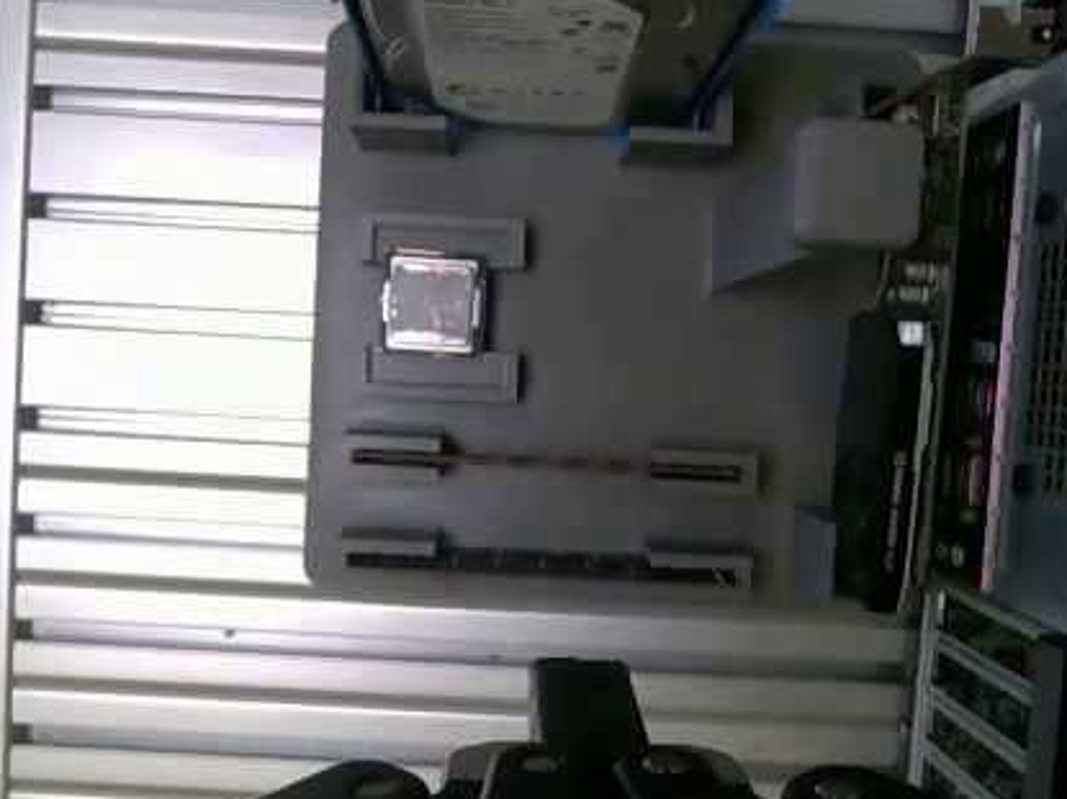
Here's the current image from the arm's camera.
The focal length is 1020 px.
<question>width check, the square processor chip vs 5 centimeters: is it wider
A) Yes B) No</question>
<answer>B)</answer>
<question>Estimate the camera's range to the square processor chip.
A) 237.3 centimeters B) 126.2 centimeters C) 67.2 centimeters D) 35.7 centimeters</question>
<answer>D)</answer>
